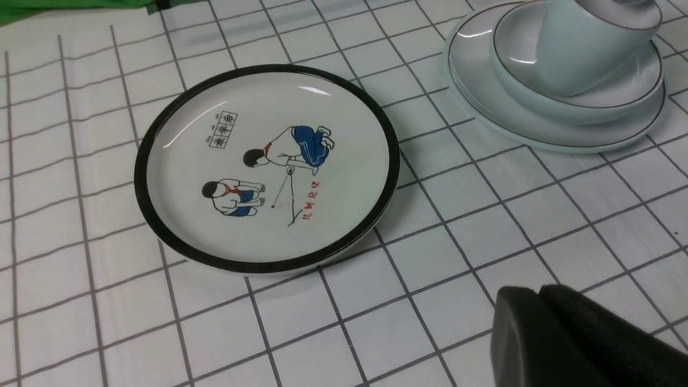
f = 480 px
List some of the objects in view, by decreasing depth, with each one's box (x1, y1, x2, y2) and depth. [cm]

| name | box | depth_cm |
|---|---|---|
| light blue plate | [442, 2, 666, 154] | 41.1 |
| light blue bowl | [490, 0, 663, 125] | 38.9 |
| white plate with black rim | [134, 64, 400, 275] | 35.9 |
| light blue cup | [536, 0, 662, 96] | 32.6 |

